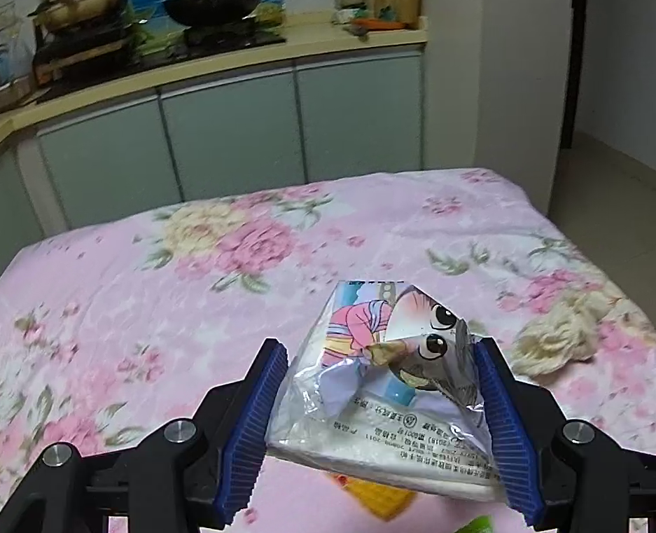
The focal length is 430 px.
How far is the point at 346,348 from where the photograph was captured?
0.338 feet

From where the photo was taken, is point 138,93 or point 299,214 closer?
point 299,214

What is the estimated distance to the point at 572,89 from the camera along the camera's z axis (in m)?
2.050

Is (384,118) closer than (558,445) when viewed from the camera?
No

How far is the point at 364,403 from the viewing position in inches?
3.76

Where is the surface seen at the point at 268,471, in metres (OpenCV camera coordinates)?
(-0.040, 0.128, 0.249)

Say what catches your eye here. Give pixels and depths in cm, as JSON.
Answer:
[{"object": "crumpled cartoon-printed wrapper", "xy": [397, 388], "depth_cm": 9.7}, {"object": "pink floral tablecloth", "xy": [110, 311], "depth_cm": 37.5}]

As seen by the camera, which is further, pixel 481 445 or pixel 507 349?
pixel 507 349

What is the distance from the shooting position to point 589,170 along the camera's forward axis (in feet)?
6.488

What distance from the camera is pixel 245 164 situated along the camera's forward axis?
117.1cm

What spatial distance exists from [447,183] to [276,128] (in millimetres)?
742

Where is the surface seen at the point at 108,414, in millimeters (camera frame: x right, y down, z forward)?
(-169, 113, 285)

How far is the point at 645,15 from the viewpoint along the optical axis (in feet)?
4.701

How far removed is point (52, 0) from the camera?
2.485ft

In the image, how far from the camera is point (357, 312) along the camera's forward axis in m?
0.111

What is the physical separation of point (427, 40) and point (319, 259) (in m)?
0.972

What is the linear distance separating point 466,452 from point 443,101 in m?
1.185

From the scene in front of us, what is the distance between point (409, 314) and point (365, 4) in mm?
1607
